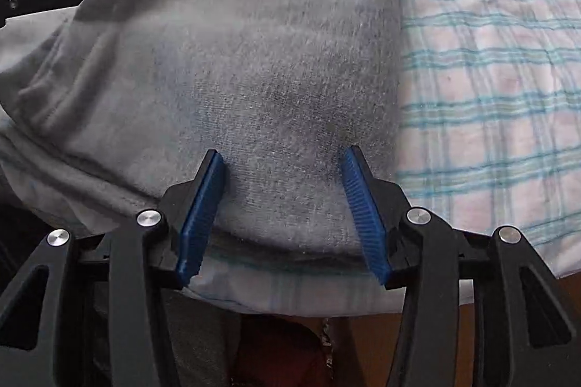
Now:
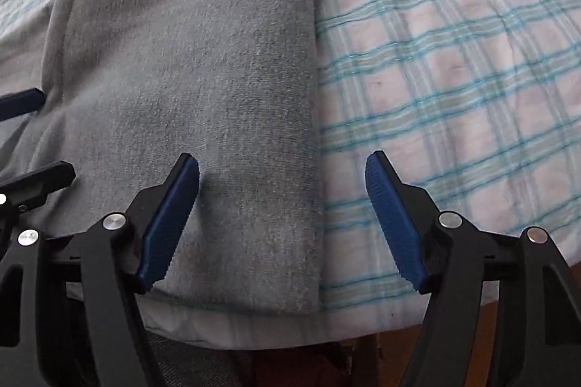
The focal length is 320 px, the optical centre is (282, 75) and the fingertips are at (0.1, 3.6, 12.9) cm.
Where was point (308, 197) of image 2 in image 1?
[382, 164]
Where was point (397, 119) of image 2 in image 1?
[462, 110]
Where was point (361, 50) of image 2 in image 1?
[436, 49]
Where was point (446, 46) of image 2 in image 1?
[504, 62]
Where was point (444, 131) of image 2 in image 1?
[498, 128]
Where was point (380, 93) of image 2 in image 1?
[449, 86]
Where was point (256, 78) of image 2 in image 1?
[358, 46]
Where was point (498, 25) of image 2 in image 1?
[544, 57]
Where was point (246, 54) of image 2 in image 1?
[349, 23]
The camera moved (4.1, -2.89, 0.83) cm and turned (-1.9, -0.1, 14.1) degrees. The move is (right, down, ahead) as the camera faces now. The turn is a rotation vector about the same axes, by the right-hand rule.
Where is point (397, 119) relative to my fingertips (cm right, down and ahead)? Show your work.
Same point in image 1: (462, 110)
Lens distortion: too large to triangulate
Depth ≈ 13.3 cm
Right of the camera ≈ 5.1 cm
Down from the camera ≈ 1.9 cm
From the fingertips = (right, down, depth) - fingertips = (5.1, 1.9, 13.3) - (0.1, 3.6, 12.9) = (5.0, -1.7, 0.4) cm
Between the fingers? maybe
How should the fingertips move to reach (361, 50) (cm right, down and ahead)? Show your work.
Same point in image 1: (436, 49)
Lens distortion: too large to triangulate
Depth ≈ 15.8 cm
Right of the camera = (x - centre x) * depth / focal length = (361 - 282) * 15.8 / 320 = 3.9 cm
Down from the camera = (y - centre y) * depth / focal length = (50 - 75) * 15.8 / 320 = -1.2 cm
From the fingertips = (right, down, depth) - fingertips = (3.9, -1.2, 15.8) - (0.1, 3.6, 12.9) = (3.8, -4.8, 2.9) cm
Between the fingers? no
